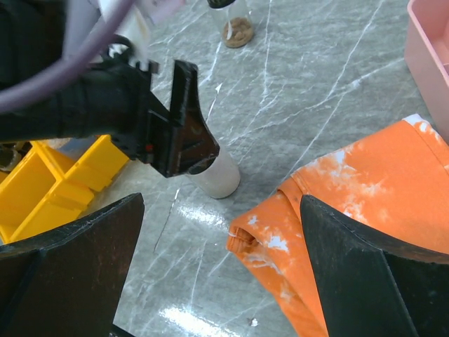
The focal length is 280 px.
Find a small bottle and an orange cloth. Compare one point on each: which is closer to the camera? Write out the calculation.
Small bottle: at (229, 13), depth: about 48.5 cm
Orange cloth: at (387, 180), depth: about 30.2 cm
Depths: 30.2 < 48.5
Closer to the camera: orange cloth
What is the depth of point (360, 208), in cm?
30.6
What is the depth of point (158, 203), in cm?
44.8
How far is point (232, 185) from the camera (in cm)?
39.7
